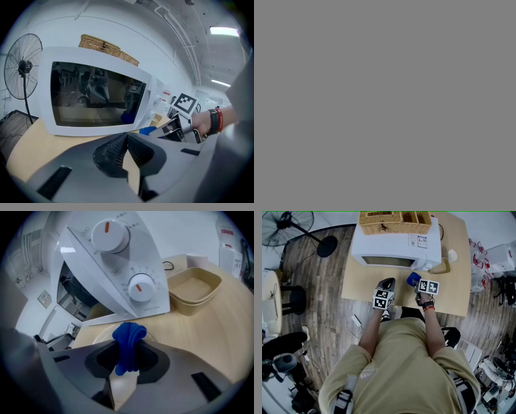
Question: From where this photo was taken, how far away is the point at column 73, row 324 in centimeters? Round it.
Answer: 185

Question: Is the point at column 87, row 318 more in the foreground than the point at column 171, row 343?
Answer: nope

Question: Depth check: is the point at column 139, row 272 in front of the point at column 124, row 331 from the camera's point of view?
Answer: yep

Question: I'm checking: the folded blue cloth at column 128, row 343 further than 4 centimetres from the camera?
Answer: yep

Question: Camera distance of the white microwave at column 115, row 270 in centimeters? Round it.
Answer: 7

